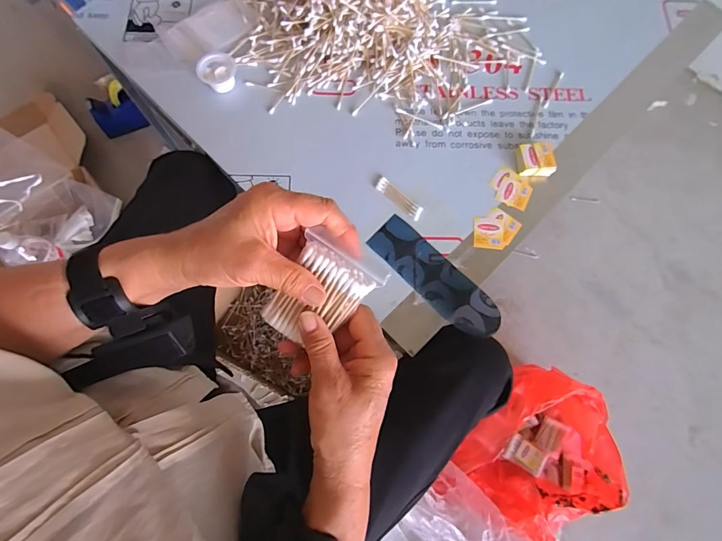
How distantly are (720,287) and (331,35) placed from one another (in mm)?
1130

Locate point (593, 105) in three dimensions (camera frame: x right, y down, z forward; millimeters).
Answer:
(351, -249, 575)

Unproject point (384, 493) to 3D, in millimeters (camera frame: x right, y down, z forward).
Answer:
(22, 213, 364)

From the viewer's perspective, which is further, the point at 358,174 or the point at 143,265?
the point at 358,174

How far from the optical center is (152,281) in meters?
0.26

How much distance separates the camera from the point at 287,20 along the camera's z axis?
56.0 centimetres

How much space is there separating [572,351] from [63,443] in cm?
99.1

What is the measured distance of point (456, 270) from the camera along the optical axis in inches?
19.50

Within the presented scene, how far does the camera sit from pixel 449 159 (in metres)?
0.54

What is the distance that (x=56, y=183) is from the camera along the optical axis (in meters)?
0.91

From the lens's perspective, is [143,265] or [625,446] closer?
[143,265]

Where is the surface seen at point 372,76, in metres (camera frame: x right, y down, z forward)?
(0.017, -0.286, 0.559)

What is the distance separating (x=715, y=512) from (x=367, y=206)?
104.5 centimetres

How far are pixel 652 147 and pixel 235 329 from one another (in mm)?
1197

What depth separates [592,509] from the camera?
0.71 meters

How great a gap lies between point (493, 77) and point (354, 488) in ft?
1.92

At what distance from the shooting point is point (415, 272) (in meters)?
0.49

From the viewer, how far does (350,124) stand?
55.0cm

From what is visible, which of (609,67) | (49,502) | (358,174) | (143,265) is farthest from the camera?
(609,67)

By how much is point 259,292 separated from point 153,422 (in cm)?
63.7

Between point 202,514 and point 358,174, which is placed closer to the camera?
point 202,514

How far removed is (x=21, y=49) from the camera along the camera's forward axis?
49.43 inches

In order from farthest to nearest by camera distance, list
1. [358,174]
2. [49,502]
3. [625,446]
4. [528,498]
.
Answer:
[625,446]
[528,498]
[358,174]
[49,502]
